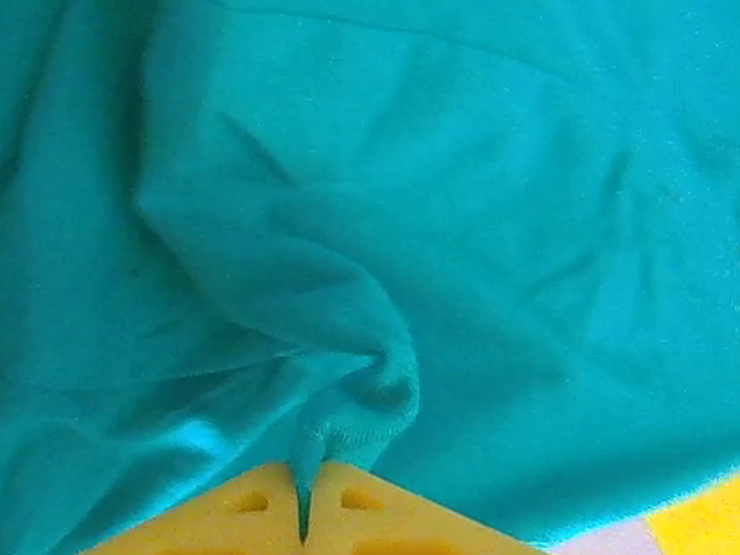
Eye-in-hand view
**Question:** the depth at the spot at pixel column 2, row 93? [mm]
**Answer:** 114 mm.

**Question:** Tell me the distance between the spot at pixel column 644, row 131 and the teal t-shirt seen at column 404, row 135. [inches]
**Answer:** 5.1 in.

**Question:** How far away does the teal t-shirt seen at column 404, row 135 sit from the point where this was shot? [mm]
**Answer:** 170 mm.

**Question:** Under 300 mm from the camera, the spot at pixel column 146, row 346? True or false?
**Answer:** True.

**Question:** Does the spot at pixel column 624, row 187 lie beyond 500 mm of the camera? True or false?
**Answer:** False.

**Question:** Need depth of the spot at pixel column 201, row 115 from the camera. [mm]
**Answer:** 131 mm.

